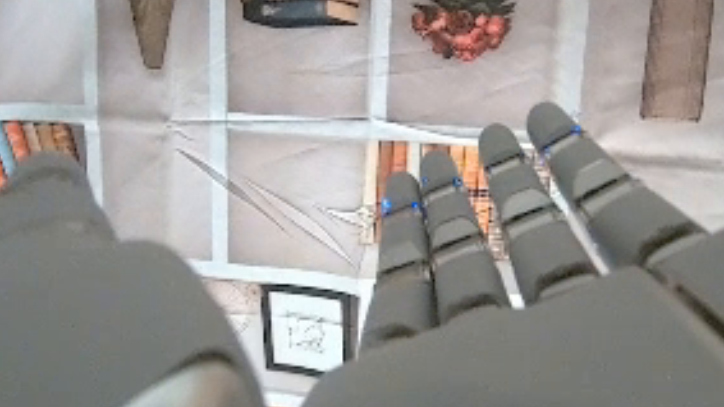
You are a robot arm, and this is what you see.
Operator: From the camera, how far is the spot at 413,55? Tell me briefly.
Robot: 0.544 m or so.
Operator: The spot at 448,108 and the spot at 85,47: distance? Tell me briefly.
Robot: Close to 0.390 m.
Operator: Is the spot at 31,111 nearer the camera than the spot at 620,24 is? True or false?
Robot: false
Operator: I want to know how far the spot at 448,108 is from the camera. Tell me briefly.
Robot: It's roughly 0.546 m from the lens.
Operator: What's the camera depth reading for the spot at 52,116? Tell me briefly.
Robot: Depth: 0.644 m.
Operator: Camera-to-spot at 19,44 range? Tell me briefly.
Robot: It's about 0.626 m away.
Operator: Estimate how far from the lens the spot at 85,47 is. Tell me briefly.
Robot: Roughly 0.617 m.
